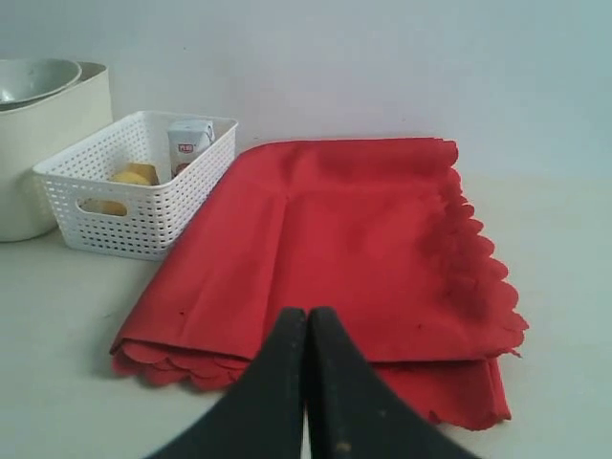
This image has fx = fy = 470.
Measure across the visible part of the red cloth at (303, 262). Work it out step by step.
True span: about 31.0 cm
Edges: (176, 244), (515, 292)
Span in the image = sqrt((515 - 176)^2 + (292 - 244)^2) = 342 px
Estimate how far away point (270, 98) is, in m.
0.652
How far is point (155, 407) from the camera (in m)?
0.324
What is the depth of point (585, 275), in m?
0.476
